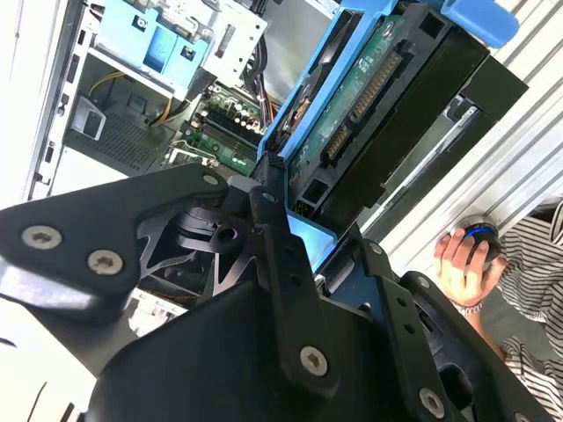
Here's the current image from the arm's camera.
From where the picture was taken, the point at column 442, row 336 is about 104 mm away.
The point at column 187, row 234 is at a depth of 105 mm.
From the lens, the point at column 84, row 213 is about 75 mm away.
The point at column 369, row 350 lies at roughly 82 mm from the camera.
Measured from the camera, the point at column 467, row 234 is 560 mm away.
